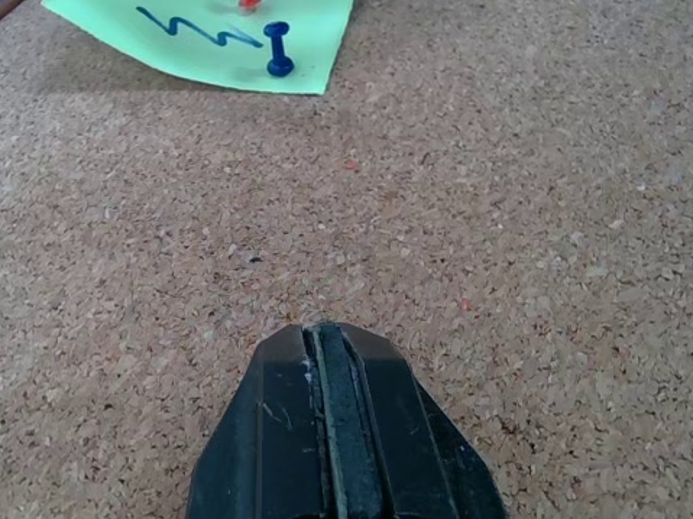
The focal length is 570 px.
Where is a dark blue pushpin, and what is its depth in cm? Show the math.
Position in the image: (281, 65)
Edges: (275, 22), (281, 76)
Span in the image = sqrt((281 - 275)^2 + (76 - 22)^2) = 54 px
Physical span: about 1.4 cm
Depth = focal length * physical span / span in the image = 570 * 1.4 / 54 = 14.8 cm
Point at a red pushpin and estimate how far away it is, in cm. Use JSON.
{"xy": [248, 2], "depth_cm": 17.7}
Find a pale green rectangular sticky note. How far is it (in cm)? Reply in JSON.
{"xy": [132, 0], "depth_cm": 17.1}
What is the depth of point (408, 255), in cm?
11.8
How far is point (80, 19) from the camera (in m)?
0.16
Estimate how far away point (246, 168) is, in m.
0.14
